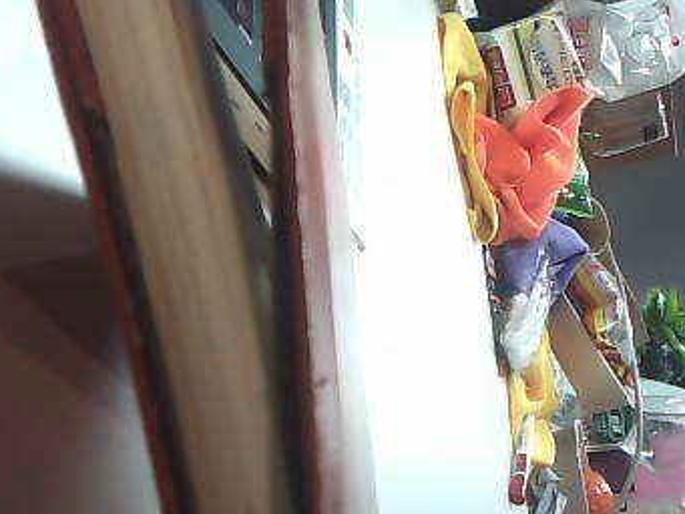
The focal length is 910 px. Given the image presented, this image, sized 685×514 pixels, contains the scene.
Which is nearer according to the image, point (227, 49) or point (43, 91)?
point (43, 91)

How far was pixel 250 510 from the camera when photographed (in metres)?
0.09

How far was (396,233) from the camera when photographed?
0.65m

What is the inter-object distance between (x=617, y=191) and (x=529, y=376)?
723 millimetres

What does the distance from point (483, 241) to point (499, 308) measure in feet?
0.30

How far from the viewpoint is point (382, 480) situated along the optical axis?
52.8 cm

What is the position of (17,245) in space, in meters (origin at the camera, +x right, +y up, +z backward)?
(-0.087, 0.003, -0.246)

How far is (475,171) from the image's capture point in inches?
38.00

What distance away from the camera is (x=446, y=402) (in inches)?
28.31

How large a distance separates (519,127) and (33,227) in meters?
0.81

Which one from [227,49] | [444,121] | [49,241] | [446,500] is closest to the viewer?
[49,241]

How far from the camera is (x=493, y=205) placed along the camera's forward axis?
0.98 m

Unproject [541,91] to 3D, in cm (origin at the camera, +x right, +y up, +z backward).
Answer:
(22.1, 18.5, -101.0)

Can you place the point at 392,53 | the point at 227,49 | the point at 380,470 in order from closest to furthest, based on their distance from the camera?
the point at 227,49, the point at 380,470, the point at 392,53

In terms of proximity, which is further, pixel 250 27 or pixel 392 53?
pixel 392 53

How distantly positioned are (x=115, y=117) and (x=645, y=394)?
1533 mm

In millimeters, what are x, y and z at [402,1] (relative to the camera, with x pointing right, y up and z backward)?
(54, 229, -812)

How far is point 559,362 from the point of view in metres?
1.09

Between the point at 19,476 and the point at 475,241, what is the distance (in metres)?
0.79

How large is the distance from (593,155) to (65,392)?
1.02m

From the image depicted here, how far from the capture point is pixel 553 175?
102.7 centimetres

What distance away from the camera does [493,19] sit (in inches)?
44.77

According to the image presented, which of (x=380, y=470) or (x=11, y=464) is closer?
(x=11, y=464)
